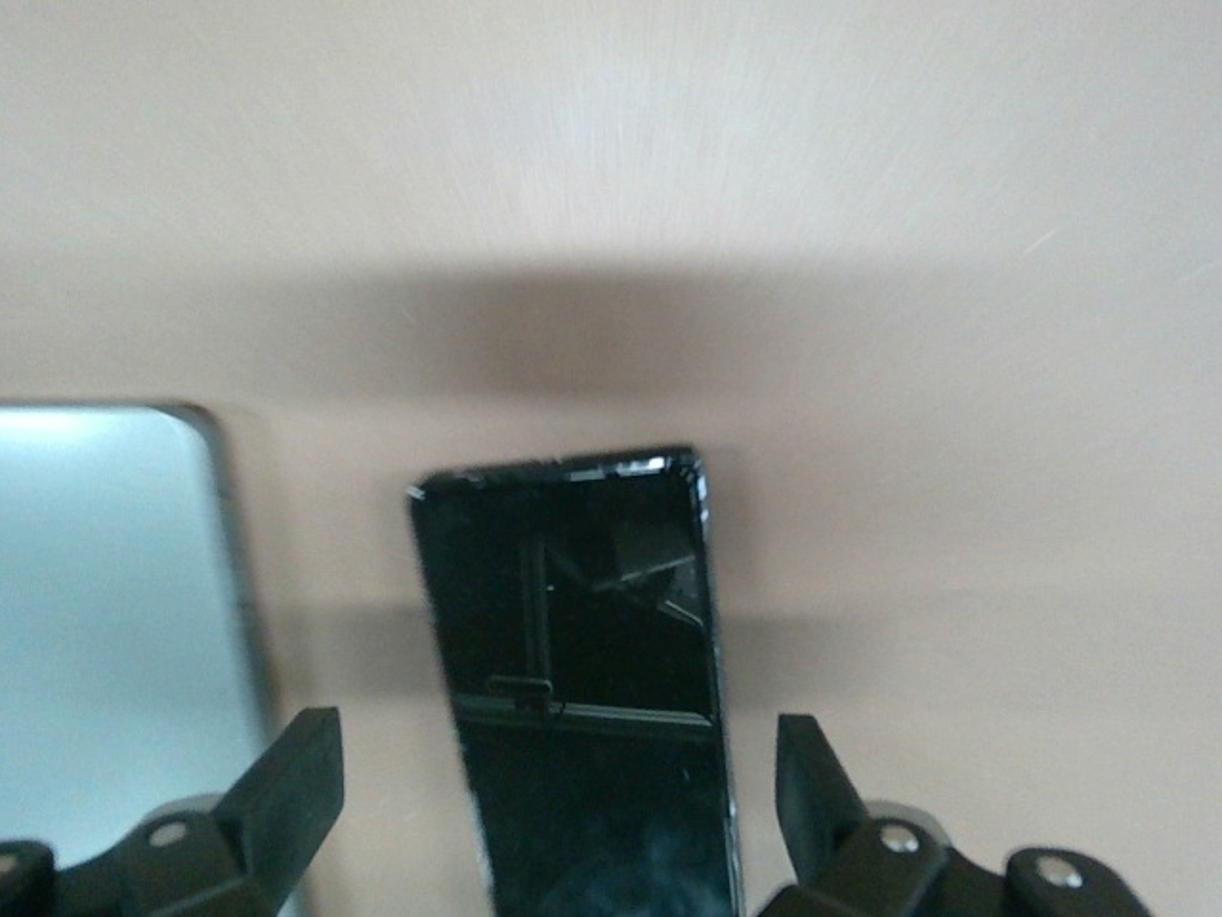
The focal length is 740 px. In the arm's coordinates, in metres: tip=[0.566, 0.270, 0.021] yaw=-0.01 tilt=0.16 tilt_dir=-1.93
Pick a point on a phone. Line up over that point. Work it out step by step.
Phone: pixel (583, 688)
Going straight down, the gripper lands at: (574, 691)
Offset right in the picture: about 0.002 m
Offset up in the picture: about 0.000 m
Picture right, in the arm's axes = (cos(yaw), sin(yaw)) = (cos(-0.01), sin(-0.01)) = (1.000, -0.010)
Picture up, in the arm's axes = (-sin(yaw), cos(yaw)) = (0.010, 1.000)
Move = offset right * picture right + offset up * picture up = 0.002 * (1.000, -0.010) + 0.000 * (0.010, 1.000) = (0.002, 0.000) m
Target = tip + move = (0.566, 0.270) + (0.002, 0.000) = (0.568, 0.270) m
Distance to move = sqrt(0.002^2 + 0.000^2) = 0.002 m
Lined up before moving (within 0.02 m)? 0.002 < 0.02, so yes
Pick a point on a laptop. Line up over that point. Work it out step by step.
Laptop: pixel (115, 574)
Going straight down, the gripper lands at: (574, 691)
Offset right in the picture: about -0.115 m
Offset up in the picture: about 0.026 m
Picture right, in the arm's axes = (cos(yaw), sin(yaw)) = (cos(-0.01), sin(-0.01)) = (1.000, -0.010)
Picture up, in the arm's axes = (-sin(yaw), cos(yaw)) = (0.010, 1.000)
Move = offset right * picture right + offset up * picture up = -0.115 * (1.000, -0.010) + 0.026 * (0.010, 1.000) = (-0.115, 0.027) m
Target = tip + move = (0.566, 0.270) + (-0.115, 0.027) = (0.451, 0.297) m
Distance to move = sqrt((-0.115)^2 + 0.027^2) = 0.118 m
Lined up before moving (within 0.02 m)? 0.118 >= 0.02, so no
